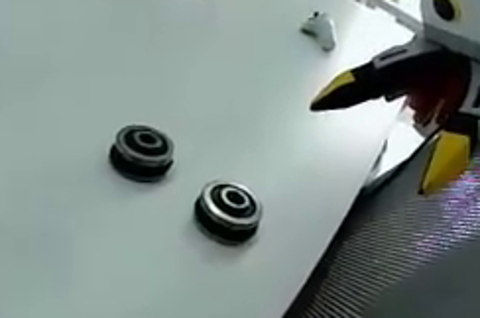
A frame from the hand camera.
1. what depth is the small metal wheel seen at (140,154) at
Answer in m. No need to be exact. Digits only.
0.27
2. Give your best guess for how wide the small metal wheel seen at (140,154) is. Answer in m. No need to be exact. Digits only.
0.04
